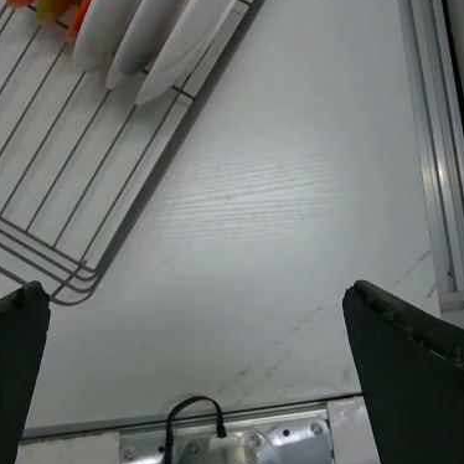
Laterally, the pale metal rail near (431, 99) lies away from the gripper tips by 9.6 in to the right.
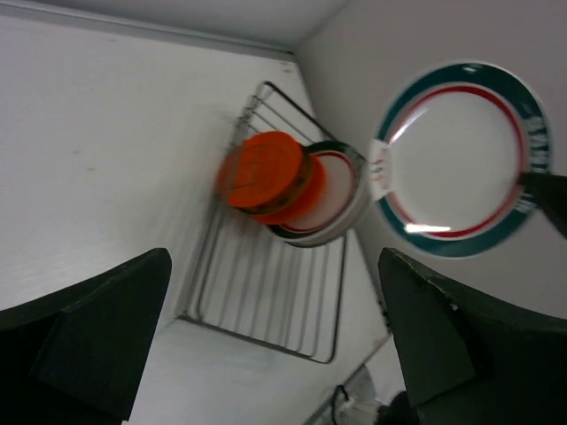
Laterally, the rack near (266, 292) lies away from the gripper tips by 0.9 in to the left.
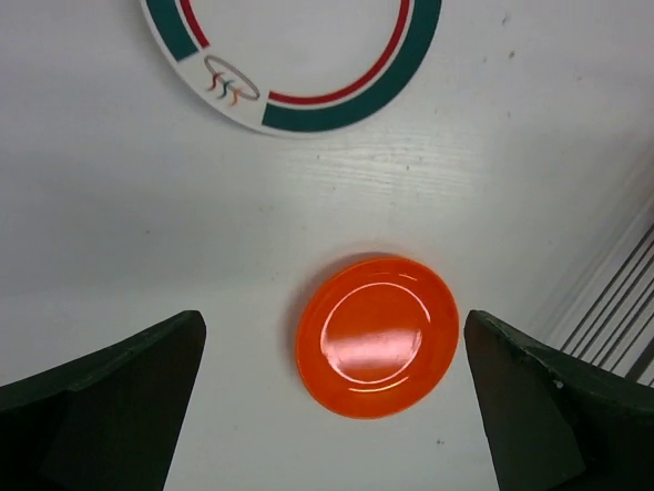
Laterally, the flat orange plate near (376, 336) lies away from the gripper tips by 1.3 in to the right.
